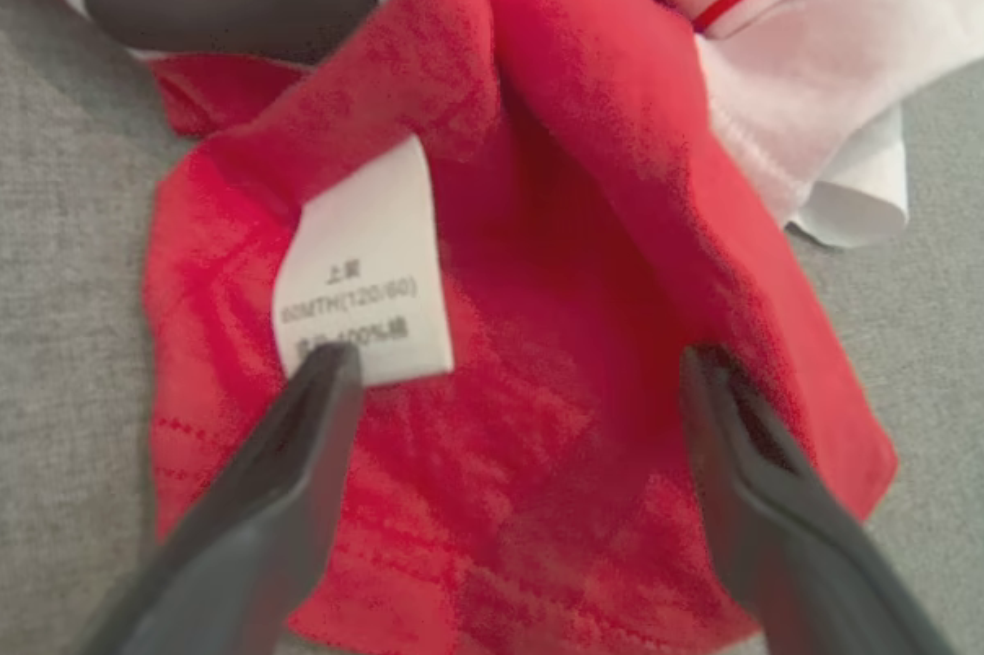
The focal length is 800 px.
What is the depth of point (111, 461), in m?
0.101
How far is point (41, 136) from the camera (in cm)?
10.9
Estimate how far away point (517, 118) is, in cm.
10.6
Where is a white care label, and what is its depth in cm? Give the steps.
Location: (365, 261)
Edges: (343, 182), (369, 387)
Span in pixels = sqrt((369 - 343)^2 + (387 - 182)^2) = 207 px
Real span: about 2.9 cm
Distance = focal length * real span / span in pixels = 800 * 2.9 / 207 = 11.2 cm
